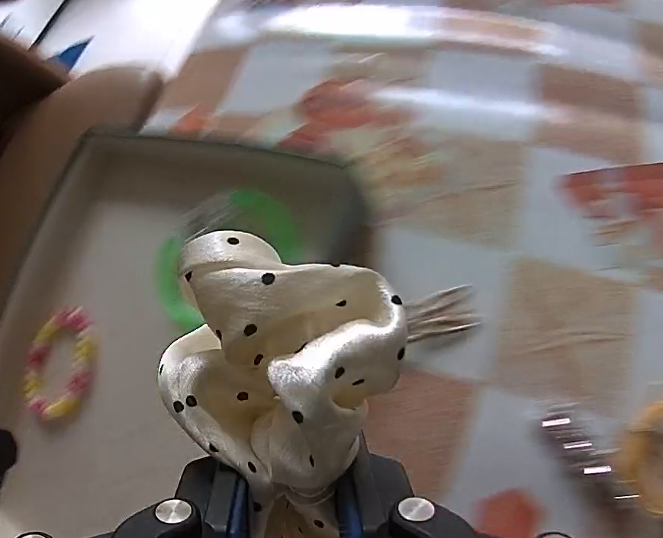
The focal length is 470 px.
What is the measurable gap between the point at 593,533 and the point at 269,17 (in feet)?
1.252

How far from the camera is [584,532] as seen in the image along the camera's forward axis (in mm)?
157

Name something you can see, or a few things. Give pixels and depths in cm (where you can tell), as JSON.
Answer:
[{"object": "checked tablecloth", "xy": [571, 257], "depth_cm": 20.2}, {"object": "cream polka-dot scrunchie", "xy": [288, 349]}, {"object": "tray", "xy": [52, 242], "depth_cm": 28.1}]

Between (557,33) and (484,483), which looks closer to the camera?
(484,483)

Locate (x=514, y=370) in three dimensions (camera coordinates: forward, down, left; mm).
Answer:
(193, 43, -81)

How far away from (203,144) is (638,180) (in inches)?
9.31

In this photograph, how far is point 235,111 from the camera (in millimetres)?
296

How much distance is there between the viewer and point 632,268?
19.0cm

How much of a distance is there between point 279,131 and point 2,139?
63.2 centimetres

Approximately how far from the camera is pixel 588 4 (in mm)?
243

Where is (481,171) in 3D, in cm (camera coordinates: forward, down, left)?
(23.0, -5.1, -7.8)

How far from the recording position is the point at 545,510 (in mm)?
167

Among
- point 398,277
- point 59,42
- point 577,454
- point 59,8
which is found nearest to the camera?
point 577,454

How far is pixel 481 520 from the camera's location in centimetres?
17.3

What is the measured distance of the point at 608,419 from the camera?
0.172 metres

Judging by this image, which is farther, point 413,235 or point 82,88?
point 82,88

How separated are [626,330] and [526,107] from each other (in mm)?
130

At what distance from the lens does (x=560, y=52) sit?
24.0 centimetres
